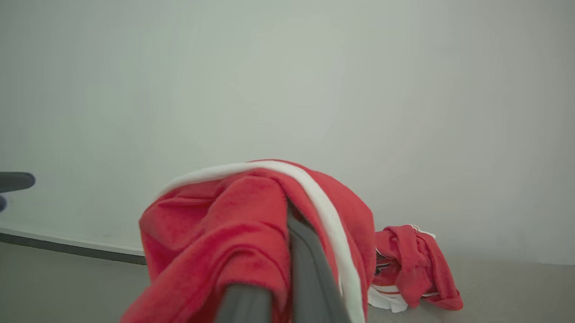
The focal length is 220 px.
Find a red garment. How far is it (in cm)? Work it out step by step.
Location: (418, 272)
Endpoints: (416, 306), (421, 232)
Size in the image = √((421 − 416)² + (306 − 232)²) = 74 px
Physical size ≈ 10.8 cm
Distance from the camera = focal length × physical size / size in the image = 220 × 10.8 / 74 = 32.1 cm
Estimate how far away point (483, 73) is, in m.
0.61
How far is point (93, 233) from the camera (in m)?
0.73
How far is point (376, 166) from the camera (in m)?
0.69
